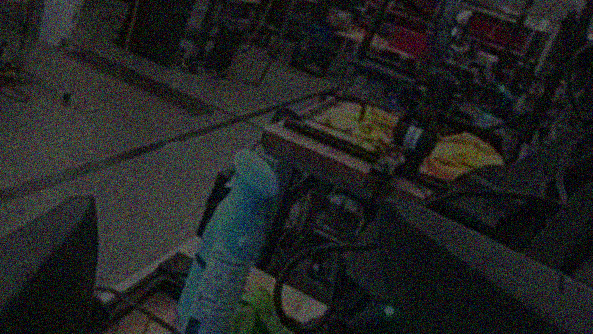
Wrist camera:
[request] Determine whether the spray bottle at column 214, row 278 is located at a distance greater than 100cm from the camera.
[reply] nope
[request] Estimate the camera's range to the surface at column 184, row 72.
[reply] Somewhere near 581cm.
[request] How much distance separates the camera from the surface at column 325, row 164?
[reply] Estimated at 181cm.
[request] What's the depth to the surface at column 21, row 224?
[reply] Maybe 243cm.
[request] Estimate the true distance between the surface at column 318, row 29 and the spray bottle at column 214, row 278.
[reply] It comes to 530cm.
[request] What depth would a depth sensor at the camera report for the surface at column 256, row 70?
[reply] Looks like 616cm.
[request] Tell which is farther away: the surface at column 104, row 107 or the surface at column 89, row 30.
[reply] That would be the surface at column 89, row 30.
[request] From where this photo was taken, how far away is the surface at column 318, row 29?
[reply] It's 573cm away.
